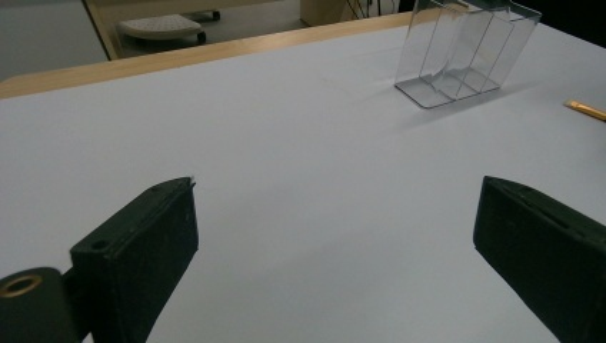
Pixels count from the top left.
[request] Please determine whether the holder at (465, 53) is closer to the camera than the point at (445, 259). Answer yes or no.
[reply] No.
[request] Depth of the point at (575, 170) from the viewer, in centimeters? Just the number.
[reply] 27.9
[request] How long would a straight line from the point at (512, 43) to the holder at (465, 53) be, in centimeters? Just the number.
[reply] 7.0
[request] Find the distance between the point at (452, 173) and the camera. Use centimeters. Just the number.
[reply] 27.1
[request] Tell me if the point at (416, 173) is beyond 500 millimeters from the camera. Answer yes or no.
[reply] No.
